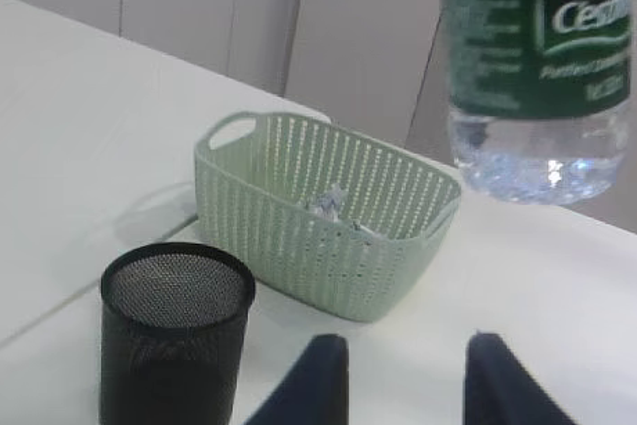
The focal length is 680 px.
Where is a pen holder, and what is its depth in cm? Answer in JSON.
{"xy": [175, 344], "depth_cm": 37.4}
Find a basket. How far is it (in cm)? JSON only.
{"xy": [327, 229], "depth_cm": 51.8}
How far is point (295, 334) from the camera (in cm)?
54.1
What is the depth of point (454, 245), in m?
0.717
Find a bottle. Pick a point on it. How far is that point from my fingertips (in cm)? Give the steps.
Where the fingertips would meet: pixel (409, 385), depth ≈ 12.0 cm
Bottle: pixel (536, 49), depth ≈ 20.0 cm
Ahead = object depth - fingertip depth = 20.0 - 12.0 = 8.0 cm
Right of the fingertips ≈ 3.9 cm
Down from the fingertips ≈ -7.8 cm
Straight-line distance = √(ahead² + right² + down²) = √(8.0² + 3.9² + (-7.8)²) = 11.8 cm
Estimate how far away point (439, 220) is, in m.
0.566
